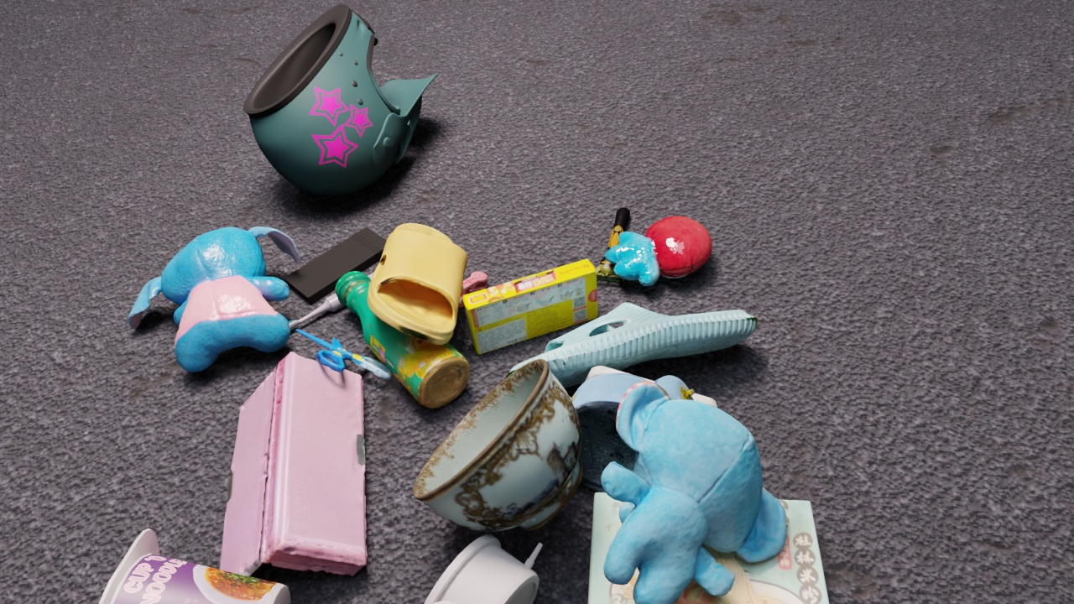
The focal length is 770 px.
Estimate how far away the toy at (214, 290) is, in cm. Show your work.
Edge pixels: (127, 319), (287, 319)
Actual size across the line of sight ≈ 19.1 cm
Size in the image = 287 - 127 = 160 px
Distance = focal length · actual size / size in the image = 770 · 19.1 / 160 = 91.9 cm
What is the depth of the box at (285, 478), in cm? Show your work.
Edge pixels: (295, 352), (292, 569)
Actual size across the line of sight ≈ 21.6 cm
Size in the image = √((295 - 292)² + (569 - 352)²) = 217 px
Distance = focal length · actual size / size in the image = 770 · 21.6 / 217 = 76.6 cm
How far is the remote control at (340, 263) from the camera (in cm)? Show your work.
Edge pixels: (295, 291), (382, 237)
Actual size across the line of sight ≈ 13.3 cm
Size in the image = √((382 - 295)² + (291 - 237)²) = 102 px
Distance = focal length · actual size / size in the image = 770 · 13.3 / 102 = 100.4 cm
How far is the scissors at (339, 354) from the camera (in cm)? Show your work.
Edge pixels: (295, 331), (390, 378)
Actual size across the line of sight ≈ 11.8 cm
Size in the image = √((390 - 295)² + (378 - 331)²) = 106 px
Distance = focal length · actual size / size in the image = 770 · 11.8 / 106 = 85.7 cm
